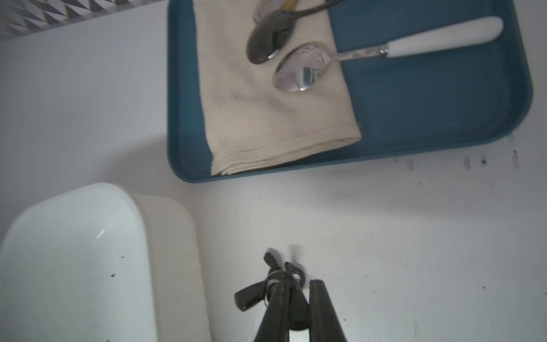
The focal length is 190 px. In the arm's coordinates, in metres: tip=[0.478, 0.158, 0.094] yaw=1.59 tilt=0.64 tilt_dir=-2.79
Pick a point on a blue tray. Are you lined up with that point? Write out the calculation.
Blue tray: pixel (444, 103)
Where the gripper would land if lowered straight down: (304, 250)
Gap right in the picture ~ 0.111 m
Gap up in the picture ~ 0.111 m
Picture right, in the arm's axes = (cos(yaw), sin(yaw)) = (cos(1.59), sin(1.59)) = (-0.019, 1.000)
Picture up, in the arm's axes = (-sin(yaw), cos(yaw)) = (-1.000, -0.019)
Move = gap right * picture right + gap up * picture up = 0.111 * (-0.019, 1.000) + 0.111 * (-1.000, -0.019) = (-0.113, 0.109) m
Goal = tip + move = (0.478, 0.158) + (-0.113, 0.109) = (0.365, 0.267) m
Length of the move = sqrt((-0.113)**2 + 0.109**2) = 0.157 m
Lined up (within 0.02 m)? 0.157 >= 0.02, so no
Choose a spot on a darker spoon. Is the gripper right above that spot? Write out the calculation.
Darker spoon: pixel (266, 38)
Where the gripper would land if lowered straight down: (304, 250)
Gap right in the picture ~ -0.030 m
Gap up in the picture ~ 0.176 m
Picture right, in the arm's axes = (cos(yaw), sin(yaw)) = (cos(1.59), sin(1.59)) = (-0.019, 1.000)
Picture up, in the arm's axes = (-sin(yaw), cos(yaw)) = (-1.000, -0.019)
Move = gap right * picture right + gap up * picture up = -0.030 * (-0.019, 1.000) + 0.176 * (-1.000, -0.019) = (-0.175, -0.033) m
Goal = tip + move = (0.478, 0.158) + (-0.175, -0.033) = (0.303, 0.125) m
Length of the move = sqrt((-0.175)**2 + (-0.033)**2) = 0.178 m
Lined up (within 0.02 m)? 0.178 >= 0.02, so no
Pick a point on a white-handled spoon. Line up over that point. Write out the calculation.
White-handled spoon: pixel (298, 70)
Where the gripper would land if lowered straight down: (304, 250)
Gap right in the picture ~ 0.000 m
Gap up in the picture ~ 0.141 m
Picture right, in the arm's axes = (cos(yaw), sin(yaw)) = (cos(1.59), sin(1.59)) = (-0.019, 1.000)
Picture up, in the arm's axes = (-sin(yaw), cos(yaw)) = (-1.000, -0.019)
Move = gap right * picture right + gap up * picture up = 0.000 * (-0.019, 1.000) + 0.141 * (-1.000, -0.019) = (-0.141, -0.003) m
Goal = tip + move = (0.478, 0.158) + (-0.141, -0.003) = (0.337, 0.155) m
Length of the move = sqrt((-0.141)**2 + (-0.003)**2) = 0.141 m
Lined up to begin with (within 0.02 m)? 0.141 >= 0.02, so no
